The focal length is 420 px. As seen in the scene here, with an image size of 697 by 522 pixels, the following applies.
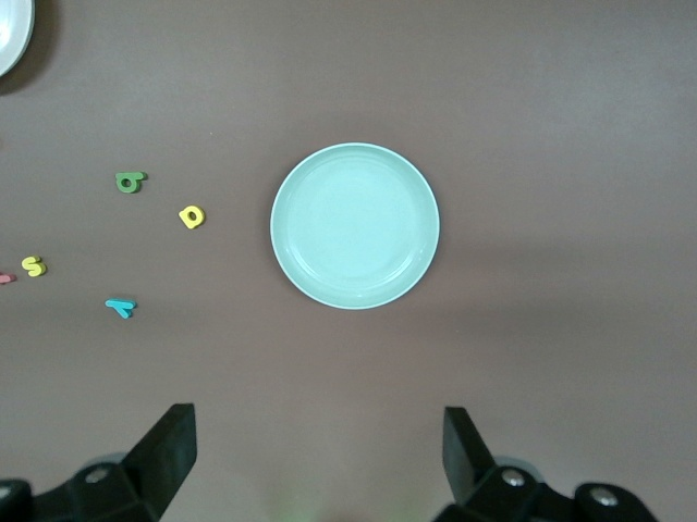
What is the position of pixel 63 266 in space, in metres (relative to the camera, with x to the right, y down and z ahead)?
(-0.366, 0.005, 0.531)

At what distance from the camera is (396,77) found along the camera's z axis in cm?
47.6

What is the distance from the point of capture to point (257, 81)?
0.476 m

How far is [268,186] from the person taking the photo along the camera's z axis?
50.7 cm

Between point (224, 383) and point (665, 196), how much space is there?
2.017ft

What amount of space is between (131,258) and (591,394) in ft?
2.111

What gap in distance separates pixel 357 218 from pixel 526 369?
12.20 inches

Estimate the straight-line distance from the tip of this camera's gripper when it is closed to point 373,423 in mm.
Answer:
462

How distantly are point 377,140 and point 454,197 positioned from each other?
0.379 ft

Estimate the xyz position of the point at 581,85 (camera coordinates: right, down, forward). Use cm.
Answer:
(26.4, -20.4, 48.0)

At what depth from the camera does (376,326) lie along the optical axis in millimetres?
554

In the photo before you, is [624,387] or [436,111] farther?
[624,387]

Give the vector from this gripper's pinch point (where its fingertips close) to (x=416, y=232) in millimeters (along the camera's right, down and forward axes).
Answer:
(90, -97, 349)

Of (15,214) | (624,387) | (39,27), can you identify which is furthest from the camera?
(624,387)

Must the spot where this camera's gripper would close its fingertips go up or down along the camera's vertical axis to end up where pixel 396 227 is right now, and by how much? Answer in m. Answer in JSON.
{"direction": "up", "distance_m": 0.102}

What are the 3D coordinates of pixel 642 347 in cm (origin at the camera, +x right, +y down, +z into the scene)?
(39.2, 11.5, 56.3)

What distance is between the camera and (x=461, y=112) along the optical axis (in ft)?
1.596

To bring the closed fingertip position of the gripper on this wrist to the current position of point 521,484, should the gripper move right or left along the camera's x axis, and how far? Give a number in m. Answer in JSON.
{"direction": "right", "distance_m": 0.052}

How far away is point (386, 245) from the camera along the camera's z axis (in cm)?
52.3

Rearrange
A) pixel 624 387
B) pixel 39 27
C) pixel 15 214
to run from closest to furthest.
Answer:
pixel 39 27 → pixel 15 214 → pixel 624 387

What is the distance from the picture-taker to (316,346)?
56.2 cm

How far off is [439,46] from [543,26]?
0.386 feet

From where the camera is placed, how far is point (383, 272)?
0.530m

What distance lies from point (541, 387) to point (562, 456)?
12.2cm

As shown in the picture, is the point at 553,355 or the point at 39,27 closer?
the point at 39,27

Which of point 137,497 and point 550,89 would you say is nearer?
point 137,497

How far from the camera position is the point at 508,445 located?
0.603 m
